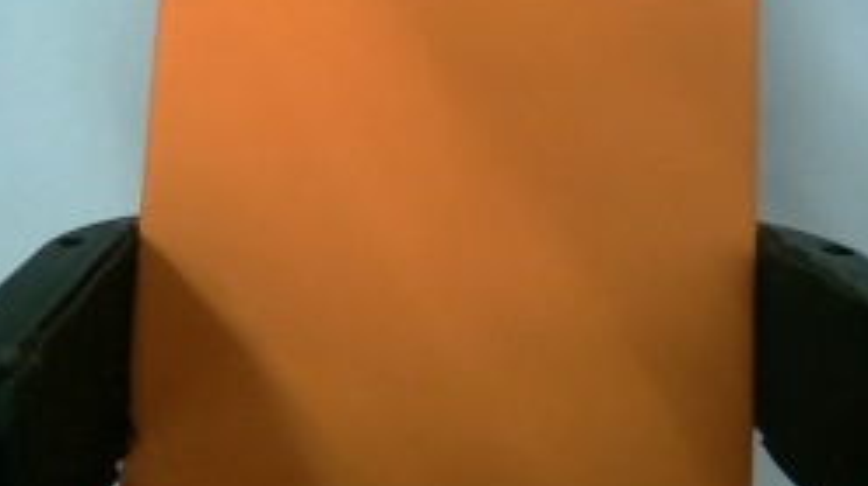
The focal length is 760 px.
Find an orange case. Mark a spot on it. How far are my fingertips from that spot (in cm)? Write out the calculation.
Where the fingertips would meet: at (424, 247), depth: about 11.2 cm
Orange case: at (442, 344), depth: about 7.9 cm
Forward = object depth - fingertip depth = 7.9 - 11.2 = -3.3 cm
Right of the fingertips: about -0.1 cm
Down from the fingertips: about 0.8 cm
Straight-line distance = sqrt(forward^2 + right^2 + down^2) = sqrt((-3.3)^2 + (-0.1)^2 + 0.8^2) = 3.4 cm
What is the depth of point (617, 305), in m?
0.080
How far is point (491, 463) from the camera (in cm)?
7.8
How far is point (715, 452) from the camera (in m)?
0.079
